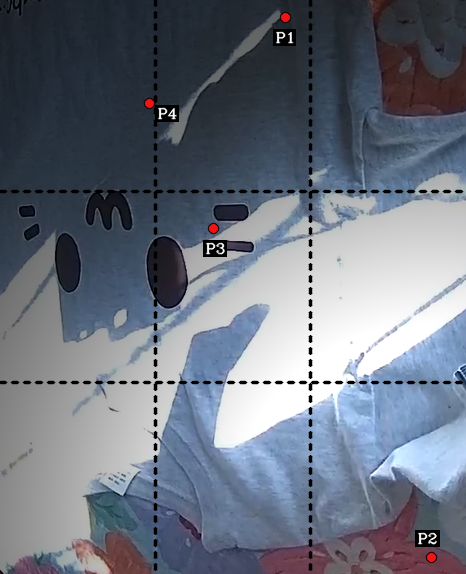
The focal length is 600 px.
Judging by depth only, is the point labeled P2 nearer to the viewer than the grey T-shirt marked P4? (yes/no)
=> Yes
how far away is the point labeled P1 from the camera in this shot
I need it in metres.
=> 0.318
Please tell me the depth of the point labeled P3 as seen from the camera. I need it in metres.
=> 0.383
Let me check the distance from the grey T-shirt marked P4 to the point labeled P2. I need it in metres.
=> 0.350
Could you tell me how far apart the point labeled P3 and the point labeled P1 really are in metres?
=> 0.139
